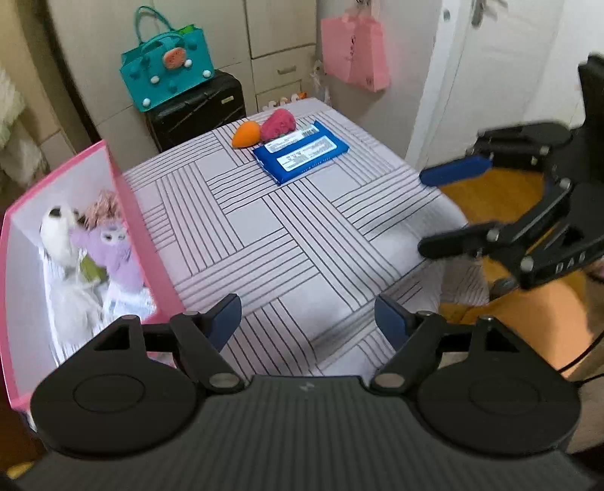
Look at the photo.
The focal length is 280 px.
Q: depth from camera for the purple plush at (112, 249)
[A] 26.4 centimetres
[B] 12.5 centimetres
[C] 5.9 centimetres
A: [A]
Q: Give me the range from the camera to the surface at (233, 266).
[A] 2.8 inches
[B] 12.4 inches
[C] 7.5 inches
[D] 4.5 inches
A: [B]
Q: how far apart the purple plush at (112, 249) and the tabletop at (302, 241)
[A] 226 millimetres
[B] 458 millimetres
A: [A]
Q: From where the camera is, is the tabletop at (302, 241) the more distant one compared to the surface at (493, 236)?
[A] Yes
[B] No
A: [A]
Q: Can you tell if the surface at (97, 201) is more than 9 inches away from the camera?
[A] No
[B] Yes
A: [B]
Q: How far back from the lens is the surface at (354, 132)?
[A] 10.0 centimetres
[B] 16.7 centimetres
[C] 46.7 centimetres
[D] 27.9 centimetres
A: [C]
